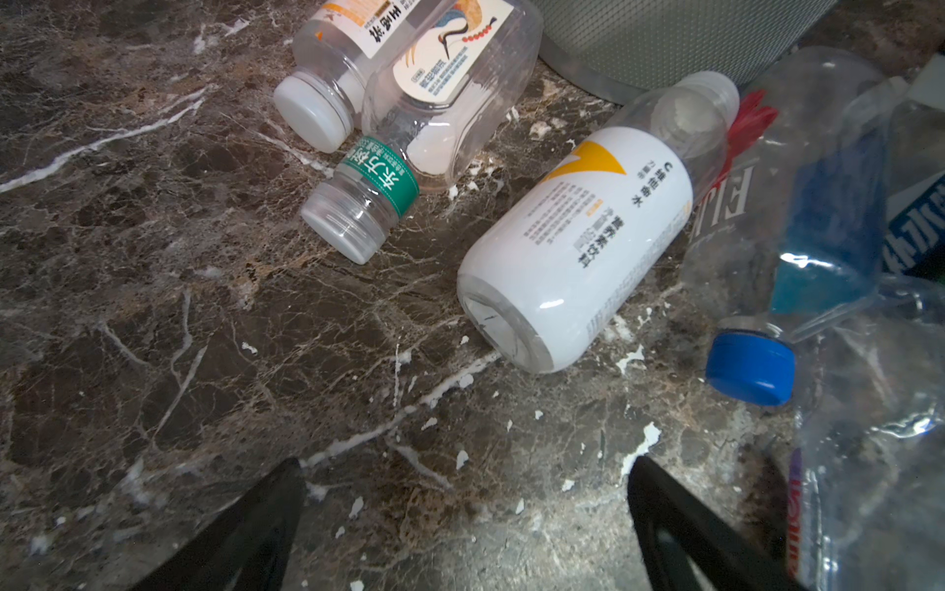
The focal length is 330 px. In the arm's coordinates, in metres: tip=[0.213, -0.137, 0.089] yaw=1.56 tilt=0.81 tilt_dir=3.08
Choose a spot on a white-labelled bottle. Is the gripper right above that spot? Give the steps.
White-labelled bottle: at (556, 265)
Going straight down, the gripper lands at: (451, 447)
Gap right in the image ≈ 0.037 m
Gap up in the image ≈ 0.065 m
Image right, in the arm's axes = (cos(yaw), sin(yaw)) = (cos(1.56), sin(1.56)) = (0.011, 1.000)
Image up, in the arm's axes = (-sin(yaw), cos(yaw)) = (-1.000, 0.011)
Move = gap right * image right + gap up * image up = 0.037 * (0.011, 1.000) + 0.065 * (-1.000, 0.011) = (-0.065, 0.038) m
Target = tip + move = (0.213, -0.137) + (-0.065, 0.038) = (0.148, -0.099) m
Length of the move = sqrt((-0.065)^2 + 0.038^2) = 0.075 m
Lined up (within 0.02 m)? 0.075 >= 0.02, so no
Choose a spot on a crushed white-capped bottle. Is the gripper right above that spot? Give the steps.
Crushed white-capped bottle: at (356, 33)
Going straight down, the gripper lands at: (451, 447)
Gap right in the image ≈ -0.053 m
Gap up in the image ≈ 0.192 m
Image right, in the arm's axes = (cos(yaw), sin(yaw)) = (cos(1.56), sin(1.56)) = (0.011, 1.000)
Image up, in the arm's axes = (-sin(yaw), cos(yaw)) = (-1.000, 0.011)
Move = gap right * image right + gap up * image up = -0.053 * (0.011, 1.000) + 0.192 * (-1.000, 0.011) = (-0.193, -0.051) m
Target = tip + move = (0.213, -0.137) + (-0.193, -0.051) = (0.020, -0.188) m
Length of the move = sqrt((-0.193)^2 + (-0.051)^2) = 0.200 m
Lined up (within 0.02 m)? 0.200 >= 0.02, so no
